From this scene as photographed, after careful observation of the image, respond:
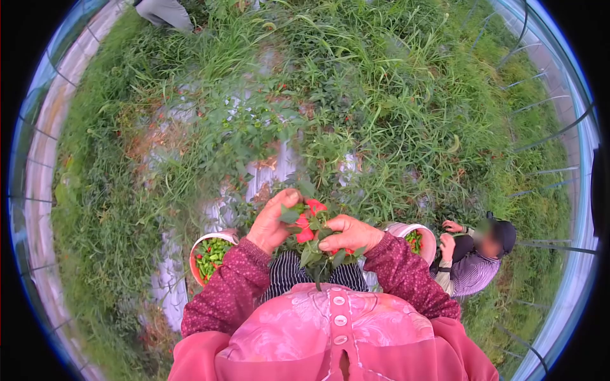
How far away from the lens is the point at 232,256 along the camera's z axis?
1.077 ft

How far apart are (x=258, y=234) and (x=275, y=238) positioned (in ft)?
0.110

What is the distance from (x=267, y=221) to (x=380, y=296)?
0.225 metres

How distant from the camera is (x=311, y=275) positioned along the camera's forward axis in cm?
80.6

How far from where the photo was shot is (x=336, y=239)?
0.994 feet

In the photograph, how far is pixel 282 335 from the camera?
0.173 m

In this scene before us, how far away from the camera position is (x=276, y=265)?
0.772 m

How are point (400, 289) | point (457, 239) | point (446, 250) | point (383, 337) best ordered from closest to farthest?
point (383, 337) < point (400, 289) < point (446, 250) < point (457, 239)

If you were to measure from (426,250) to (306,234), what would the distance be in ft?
3.550

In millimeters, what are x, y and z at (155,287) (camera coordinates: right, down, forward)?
(-1167, 732, 1027)

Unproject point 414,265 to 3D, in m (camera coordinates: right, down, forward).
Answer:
(0.192, 0.132, 0.298)

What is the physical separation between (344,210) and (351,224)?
68.6 cm

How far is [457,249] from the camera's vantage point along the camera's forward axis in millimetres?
1056

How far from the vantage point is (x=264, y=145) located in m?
1.236

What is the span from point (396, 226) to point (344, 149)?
0.570m

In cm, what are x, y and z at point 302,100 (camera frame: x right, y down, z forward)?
(-3.4, -60.3, 119.6)

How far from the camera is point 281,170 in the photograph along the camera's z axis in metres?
1.246

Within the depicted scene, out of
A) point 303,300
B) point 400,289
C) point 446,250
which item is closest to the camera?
point 303,300

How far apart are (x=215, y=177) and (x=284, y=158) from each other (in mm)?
454

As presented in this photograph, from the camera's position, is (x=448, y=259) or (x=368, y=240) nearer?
(x=368, y=240)

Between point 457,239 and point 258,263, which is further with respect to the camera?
point 457,239

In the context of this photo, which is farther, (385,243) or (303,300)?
(385,243)

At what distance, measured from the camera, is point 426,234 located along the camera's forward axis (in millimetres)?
1012
